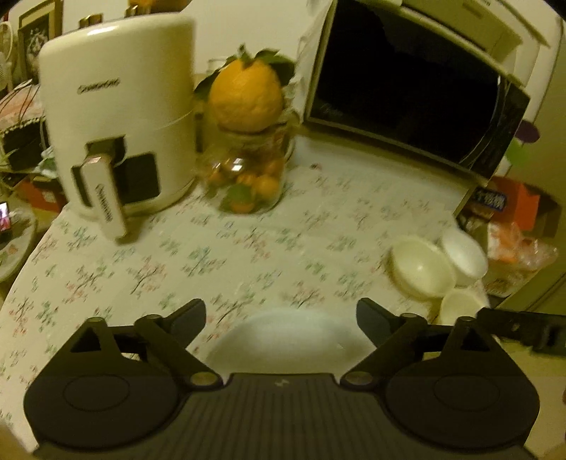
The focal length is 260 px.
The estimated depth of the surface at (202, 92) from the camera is 31.3 centimeters.
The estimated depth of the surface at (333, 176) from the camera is 51.0 centimeters.
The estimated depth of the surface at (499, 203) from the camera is 53.7 centimeters.
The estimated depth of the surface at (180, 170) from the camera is 34.4 centimeters.
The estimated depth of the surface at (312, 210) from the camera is 42.7 centimeters.
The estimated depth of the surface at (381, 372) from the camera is 6.2 centimeters.
